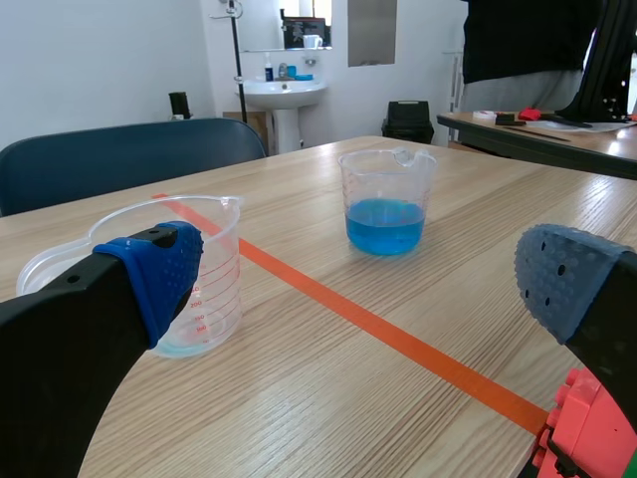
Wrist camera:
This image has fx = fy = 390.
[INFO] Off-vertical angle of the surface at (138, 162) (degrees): 31 deg
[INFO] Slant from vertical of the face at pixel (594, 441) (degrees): 7 deg
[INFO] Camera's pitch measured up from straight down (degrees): 64 deg
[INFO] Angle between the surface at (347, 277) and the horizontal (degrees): 0 deg
